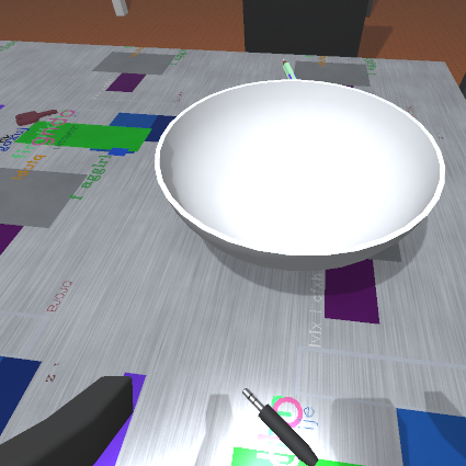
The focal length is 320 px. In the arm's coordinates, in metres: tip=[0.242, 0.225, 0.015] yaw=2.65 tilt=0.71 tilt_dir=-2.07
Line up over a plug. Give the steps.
Plug: at (283, 431)
Going straight down, the gripper lands at: (288, 432)
Gap right in the image ≈ -0.003 m
Gap up in the image ≈ 0.001 m
Image right, in the arm's axes = (cos(yaw), sin(yaw)) = (cos(2.65), sin(2.65)) = (-0.882, 0.472)
Image up, in the arm's axes = (-sin(yaw), cos(yaw)) = (-0.472, -0.882)
Move = gap right * image right + gap up * image up = -0.003 * (-0.882, 0.472) + 0.001 * (-0.472, -0.882) = (0.002, -0.002) m
Goal = tip + move = (0.242, 0.225) + (0.002, -0.002) = (0.244, 0.223) m
Distance to move = sqrt(0.002^2 + (-0.002)^2) = 0.003 m
Lined up already (within 0.02 m)? 0.003 < 0.02, so yes
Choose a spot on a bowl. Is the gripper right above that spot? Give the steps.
Bowl: at (298, 173)
Going straight down, the gripper lands at: (288, 432)
Gap right in the image ≈ 0.020 m
Gap up in the image ≈ 0.200 m
Image right, in the arm's axes = (cos(yaw), sin(yaw)) = (cos(2.65), sin(2.65)) = (-0.882, 0.472)
Image up, in the arm's axes = (-sin(yaw), cos(yaw)) = (-0.472, -0.882)
Move = gap right * image right + gap up * image up = 0.020 * (-0.882, 0.472) + 0.200 * (-0.472, -0.882) = (-0.112, -0.167) m
Goal = tip + move = (0.242, 0.225) + (-0.112, -0.167) = (0.130, 0.058) m
Distance to move = sqrt((-0.112)^2 + (-0.167)^2) = 0.201 m
Lined up (within 0.02 m)? 0.201 >= 0.02, so no
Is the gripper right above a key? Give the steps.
Key: at (32, 116)
Going straight down, the gripper lands at: (288, 432)
Gap right in the image ≈ -0.264 m
Gap up in the image ≈ 0.301 m
Image right, in the arm's axes = (cos(yaw), sin(yaw)) = (cos(2.65), sin(2.65)) = (-0.882, 0.472)
Image up, in the arm's axes = (-sin(yaw), cos(yaw)) = (-0.472, -0.882)
Move = gap right * image right + gap up * image up = -0.264 * (-0.882, 0.472) + 0.301 * (-0.472, -0.882) = (0.091, -0.390) m
Goal = tip + move = (0.242, 0.225) + (0.091, -0.390) = (0.333, -0.165) m
Distance to move = sqrt(0.091^2 + (-0.390)^2) = 0.400 m
Lined up (within 0.02 m)? 0.400 >= 0.02, so no
